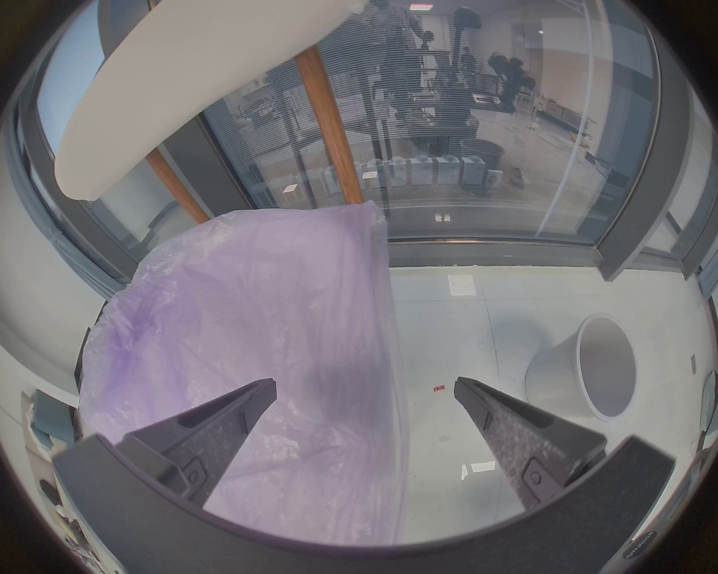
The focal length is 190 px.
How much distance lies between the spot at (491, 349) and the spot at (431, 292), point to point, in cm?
26.2 centimeters
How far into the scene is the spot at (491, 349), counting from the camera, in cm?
48.1 centimeters
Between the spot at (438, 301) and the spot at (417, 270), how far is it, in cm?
14.4 centimeters
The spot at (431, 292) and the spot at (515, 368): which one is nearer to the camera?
the spot at (515, 368)
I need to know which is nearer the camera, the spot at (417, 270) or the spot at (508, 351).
the spot at (508, 351)
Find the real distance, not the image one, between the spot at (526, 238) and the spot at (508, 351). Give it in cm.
45.0 centimeters
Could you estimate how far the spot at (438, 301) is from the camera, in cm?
60.4 centimeters
